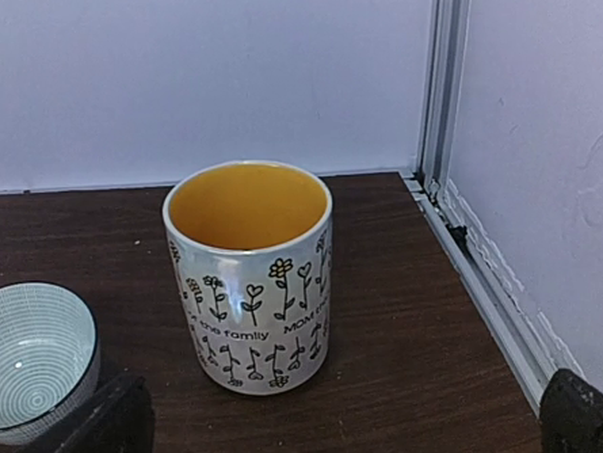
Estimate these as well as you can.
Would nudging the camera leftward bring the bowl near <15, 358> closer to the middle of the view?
Yes.
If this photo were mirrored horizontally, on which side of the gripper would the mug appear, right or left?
Right.
